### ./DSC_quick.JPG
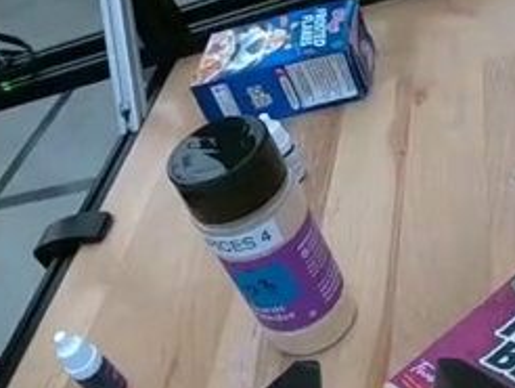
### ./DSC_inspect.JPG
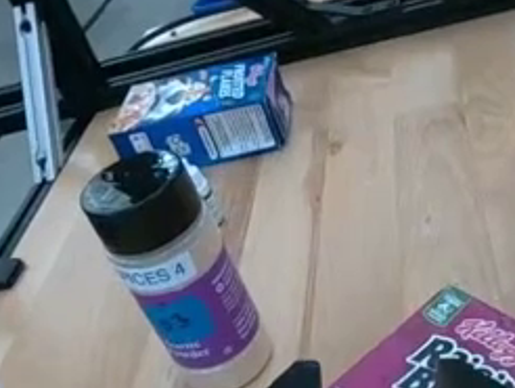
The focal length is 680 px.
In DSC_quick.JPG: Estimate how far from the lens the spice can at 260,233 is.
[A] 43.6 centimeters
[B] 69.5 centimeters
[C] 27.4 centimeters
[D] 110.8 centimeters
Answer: [C] 27.4 centimeters
